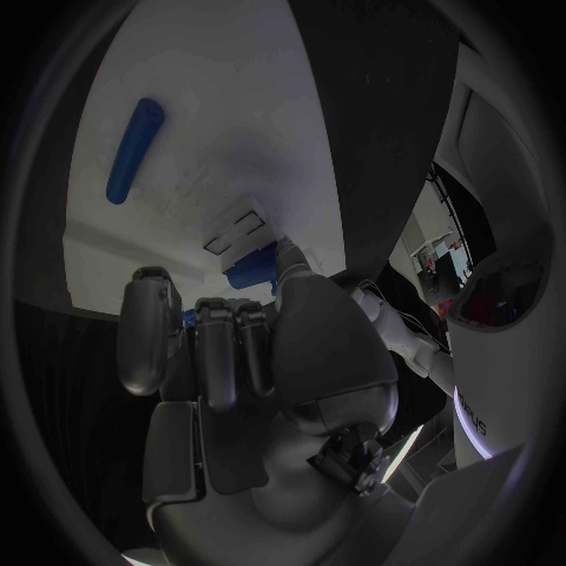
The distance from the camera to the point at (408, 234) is 115.3 centimetres.
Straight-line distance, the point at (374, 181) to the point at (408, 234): 153.3 centimetres.
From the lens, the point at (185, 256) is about 14.7 centimetres away.
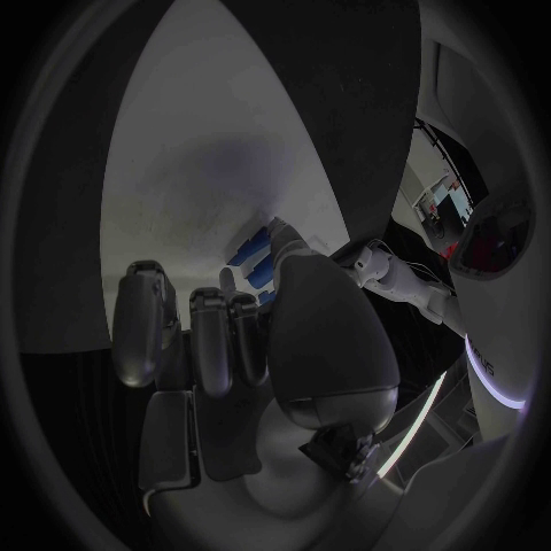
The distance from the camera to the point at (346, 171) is 13.5 centimetres.
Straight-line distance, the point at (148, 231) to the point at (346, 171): 18.2 centimetres.
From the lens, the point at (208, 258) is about 15.4 centimetres away.
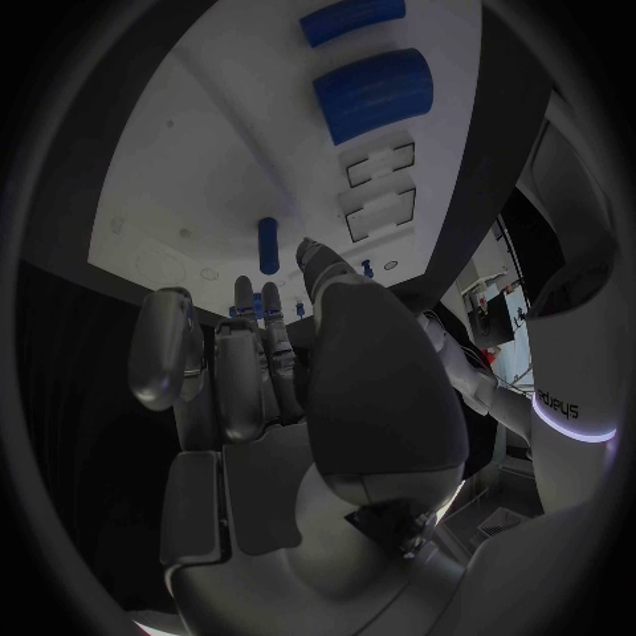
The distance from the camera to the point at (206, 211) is 11.5 centimetres.
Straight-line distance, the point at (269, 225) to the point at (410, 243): 19.2 centimetres.
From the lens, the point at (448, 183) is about 13.6 centimetres away.
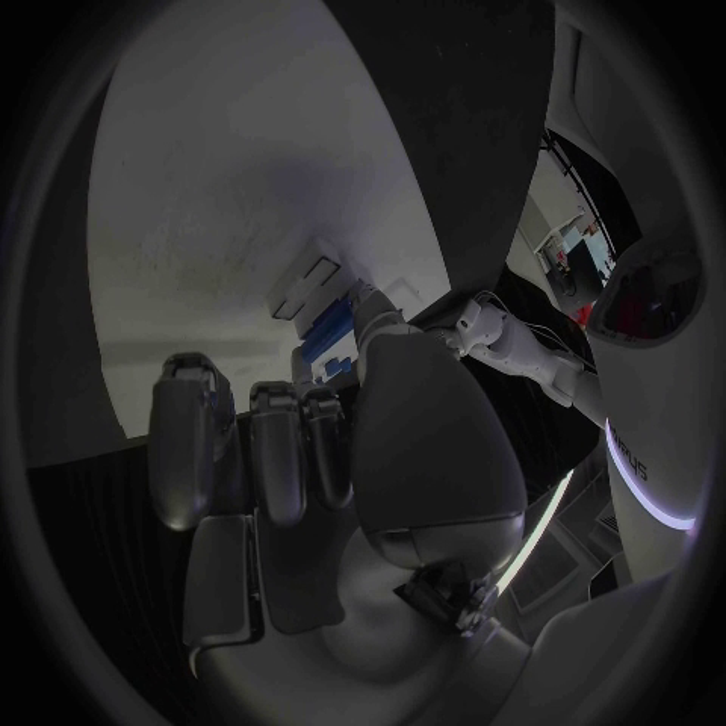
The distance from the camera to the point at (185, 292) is 8.9 centimetres.
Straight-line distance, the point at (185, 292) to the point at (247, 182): 6.3 centimetres.
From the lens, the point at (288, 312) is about 14.1 centimetres away.
